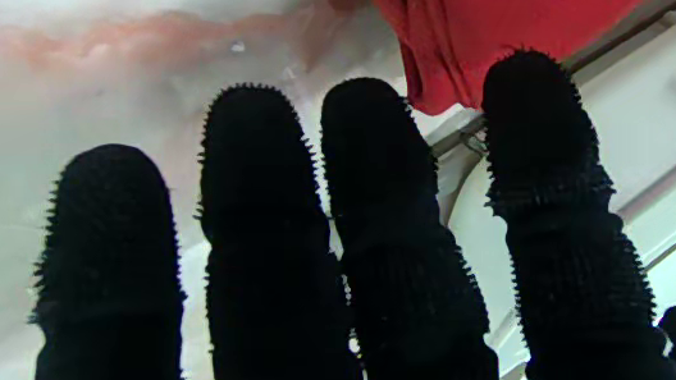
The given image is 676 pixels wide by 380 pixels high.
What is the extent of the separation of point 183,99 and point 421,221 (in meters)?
0.07

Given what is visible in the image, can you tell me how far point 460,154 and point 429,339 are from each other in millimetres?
153

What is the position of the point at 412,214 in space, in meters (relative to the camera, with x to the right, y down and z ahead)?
(0.012, 0.004, 0.107)

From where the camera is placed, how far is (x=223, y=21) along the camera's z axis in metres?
0.14

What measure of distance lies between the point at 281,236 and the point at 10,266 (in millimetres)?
94

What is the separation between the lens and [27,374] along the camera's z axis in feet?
0.72

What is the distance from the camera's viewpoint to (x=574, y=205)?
0.11 meters

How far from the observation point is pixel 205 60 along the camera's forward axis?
5.95 inches

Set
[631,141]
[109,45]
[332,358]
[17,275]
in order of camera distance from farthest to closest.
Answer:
[631,141]
[17,275]
[109,45]
[332,358]

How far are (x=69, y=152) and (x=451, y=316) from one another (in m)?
0.09

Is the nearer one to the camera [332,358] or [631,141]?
[332,358]

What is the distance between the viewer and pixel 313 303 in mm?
102

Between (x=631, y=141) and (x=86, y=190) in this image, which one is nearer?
(x=86, y=190)

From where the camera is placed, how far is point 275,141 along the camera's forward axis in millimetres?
110

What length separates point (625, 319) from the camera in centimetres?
10.1

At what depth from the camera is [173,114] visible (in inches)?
6.31

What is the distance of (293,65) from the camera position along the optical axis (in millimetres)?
170

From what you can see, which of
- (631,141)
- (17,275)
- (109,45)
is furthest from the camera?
(631,141)

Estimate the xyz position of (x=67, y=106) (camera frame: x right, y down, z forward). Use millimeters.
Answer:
(-50, -16, 141)

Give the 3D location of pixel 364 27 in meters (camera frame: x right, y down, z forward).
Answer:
(0.007, -0.040, 0.172)

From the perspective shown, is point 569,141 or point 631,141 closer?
point 569,141
